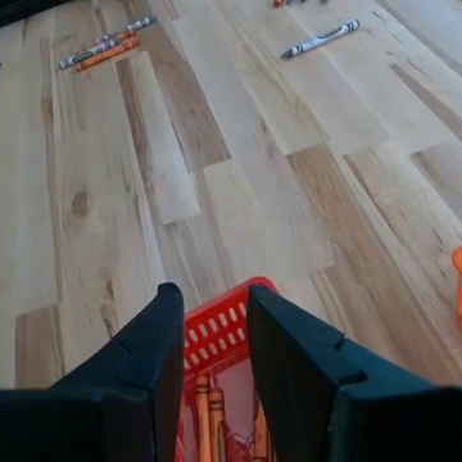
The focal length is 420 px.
How far across, left or right, is the grey crayon @ <299, 49> from the jaws? I need it in mm. Leave out the unit. Count right as positive.
=> +117
Is the red basket @ <217, 350> still farther away than 70 mm along the line the tool tip is pointing?
=> yes
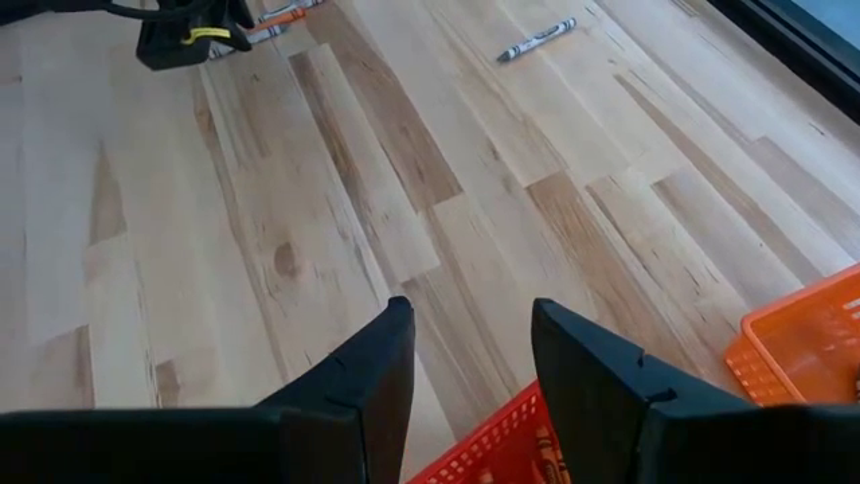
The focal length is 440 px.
How far across, left or right, is the orange basket @ <793, 356> from the jaws? I need it in mm. Leave out the unit. Positive means right.
=> +222
Is the grey crayon @ <562, 27> still farther away than 300 mm along the line the tool tip is pointing?
=> yes
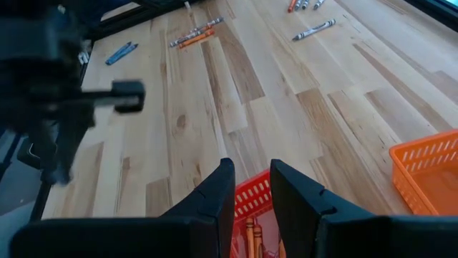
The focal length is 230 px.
Is the red basket @ <253, 196> still farther away than 300 mm along the line the tool tip is pointing?
=> no
